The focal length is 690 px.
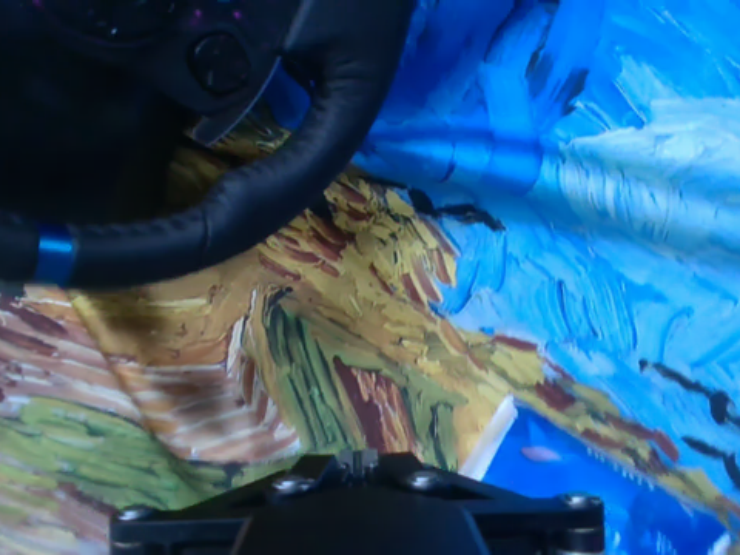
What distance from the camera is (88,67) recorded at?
324 mm

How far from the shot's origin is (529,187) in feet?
1.333

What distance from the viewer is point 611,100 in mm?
413

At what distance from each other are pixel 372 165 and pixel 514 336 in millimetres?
136

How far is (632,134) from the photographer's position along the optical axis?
0.410m

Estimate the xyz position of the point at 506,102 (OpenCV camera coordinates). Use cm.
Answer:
(8.2, -10.5, 41.6)

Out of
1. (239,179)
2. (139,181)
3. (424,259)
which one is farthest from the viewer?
(424,259)

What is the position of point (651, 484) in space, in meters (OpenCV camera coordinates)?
(0.169, 0.125, 0.422)

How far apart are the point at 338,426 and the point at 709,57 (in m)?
0.314

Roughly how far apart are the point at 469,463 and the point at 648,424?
11.1cm

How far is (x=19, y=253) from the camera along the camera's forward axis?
0.271 meters

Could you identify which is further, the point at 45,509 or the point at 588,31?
the point at 45,509

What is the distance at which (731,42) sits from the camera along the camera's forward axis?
405 millimetres

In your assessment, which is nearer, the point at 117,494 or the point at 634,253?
the point at 634,253

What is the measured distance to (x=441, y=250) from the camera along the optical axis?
42.8 cm

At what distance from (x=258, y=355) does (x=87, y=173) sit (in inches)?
6.00

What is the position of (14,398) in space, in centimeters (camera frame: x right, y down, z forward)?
(-23.5, 8.0, 46.4)

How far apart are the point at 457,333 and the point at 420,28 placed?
185 millimetres

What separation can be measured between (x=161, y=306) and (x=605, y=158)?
28.8 cm

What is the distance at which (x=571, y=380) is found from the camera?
42.8 centimetres

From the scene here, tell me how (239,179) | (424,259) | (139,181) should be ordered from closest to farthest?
1. (239,179)
2. (139,181)
3. (424,259)

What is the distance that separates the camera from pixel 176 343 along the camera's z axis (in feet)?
1.461
